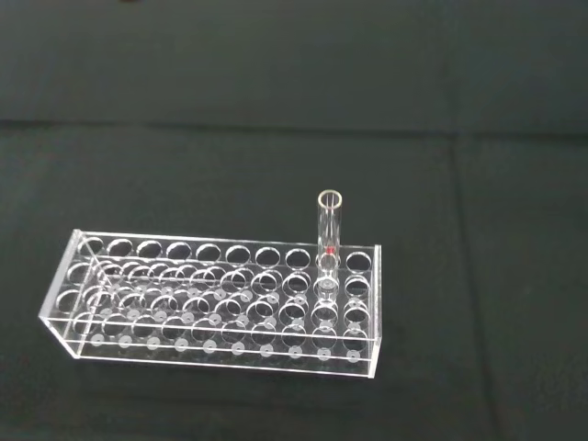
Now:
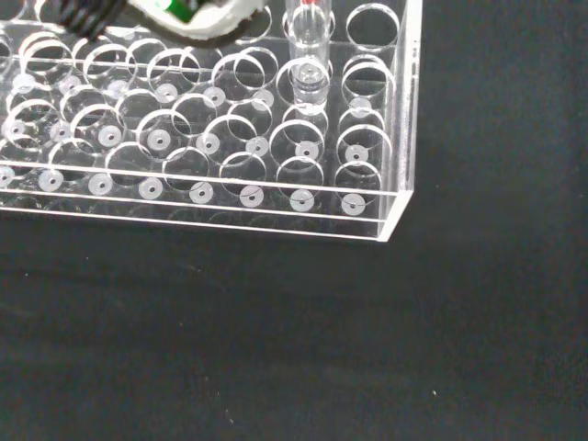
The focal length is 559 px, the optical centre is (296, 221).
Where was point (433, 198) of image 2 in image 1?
[398, 353]
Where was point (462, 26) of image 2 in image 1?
[407, 259]
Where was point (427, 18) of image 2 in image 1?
[388, 255]
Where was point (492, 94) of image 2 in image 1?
[427, 295]
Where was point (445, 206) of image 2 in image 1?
[405, 357]
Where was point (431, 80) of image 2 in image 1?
[392, 288]
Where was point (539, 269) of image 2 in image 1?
[461, 393]
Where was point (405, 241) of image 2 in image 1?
[383, 377]
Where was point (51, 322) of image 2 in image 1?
[179, 426]
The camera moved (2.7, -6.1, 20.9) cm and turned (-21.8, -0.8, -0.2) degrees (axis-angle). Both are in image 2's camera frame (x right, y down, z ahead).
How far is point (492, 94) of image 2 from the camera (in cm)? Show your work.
Same point in image 1: (427, 295)
Lens distortion: small
Without the rotation = (427, 295) rotated by (21.8, 0.8, 0.2) degrees = (439, 79)
Disparity in x = 439 - 492 = -53 px
Pixels from centre = 439 - 296 = 143 px
Depth = (focal length · move right - pixels from centre · move ahead) / disparity = (559 · 2.7 - 143 · 20.9) / (-53) = (1509.3 - 2988.7) / (-53) = -1479.4 / (-53) = 27.9 cm
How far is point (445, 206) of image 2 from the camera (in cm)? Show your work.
Same point in image 1: (405, 357)
Lens distortion: small
Without the rotation = (405, 357) rotated by (21.8, 0.8, 0.2) degrees = (411, 142)
Disparity in y = 142 - 206 = -64 px
Pixels from centre = 142 - 221 = -79 px
Depth = (focal length · move down - pixels from centre · move ahead) / disparity = (559 · (-6.1) - (-79) · 20.9) / (-64) = (-3409.9 - (-1651.1)) / (-64) = -1758.8 / (-64) = 27.5 cm
